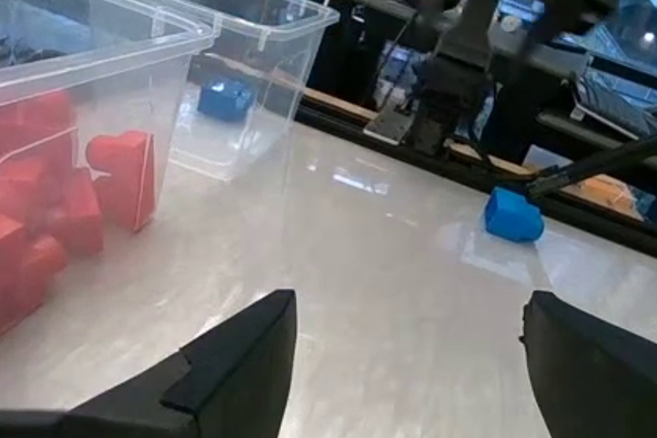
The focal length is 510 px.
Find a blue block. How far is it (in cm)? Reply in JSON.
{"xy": [511, 217], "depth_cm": 53.6}
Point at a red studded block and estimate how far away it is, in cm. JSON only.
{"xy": [77, 219], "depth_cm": 29.9}
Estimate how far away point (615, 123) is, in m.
0.860
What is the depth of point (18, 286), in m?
0.264
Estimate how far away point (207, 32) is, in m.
0.337
